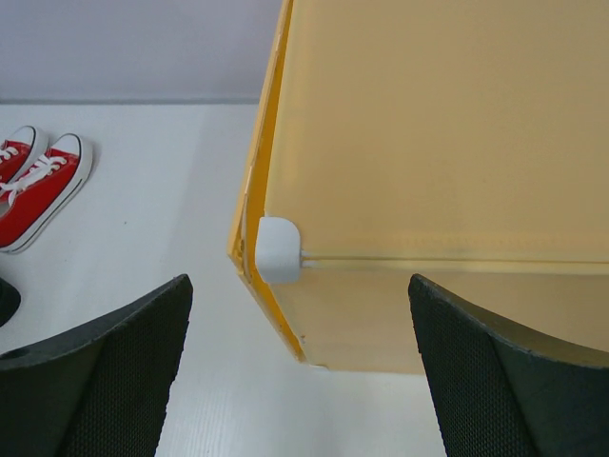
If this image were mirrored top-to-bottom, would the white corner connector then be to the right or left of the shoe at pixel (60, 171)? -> right
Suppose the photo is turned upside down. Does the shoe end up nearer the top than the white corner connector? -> no
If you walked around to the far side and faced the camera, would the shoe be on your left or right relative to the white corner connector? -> right
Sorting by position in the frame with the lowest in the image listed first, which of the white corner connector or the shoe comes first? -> the white corner connector
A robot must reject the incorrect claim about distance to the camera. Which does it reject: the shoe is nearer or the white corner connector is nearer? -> the shoe is nearer
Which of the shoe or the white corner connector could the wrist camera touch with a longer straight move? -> the shoe
